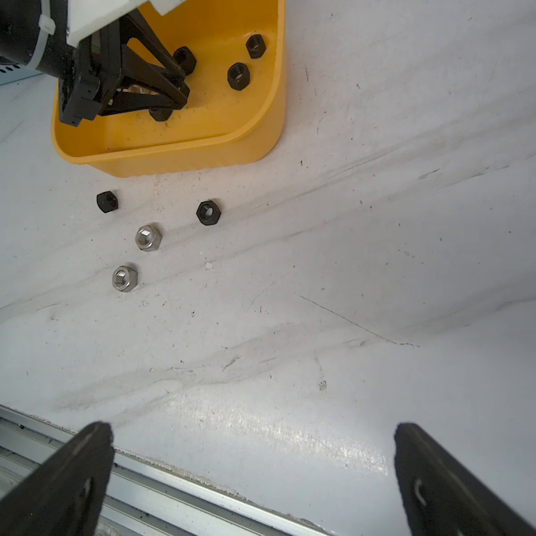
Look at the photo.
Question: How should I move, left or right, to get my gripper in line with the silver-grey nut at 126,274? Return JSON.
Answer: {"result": "left"}

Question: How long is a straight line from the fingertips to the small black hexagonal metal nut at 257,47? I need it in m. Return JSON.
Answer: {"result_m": 0.33}

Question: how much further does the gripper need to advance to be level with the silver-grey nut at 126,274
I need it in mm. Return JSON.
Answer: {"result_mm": 216}

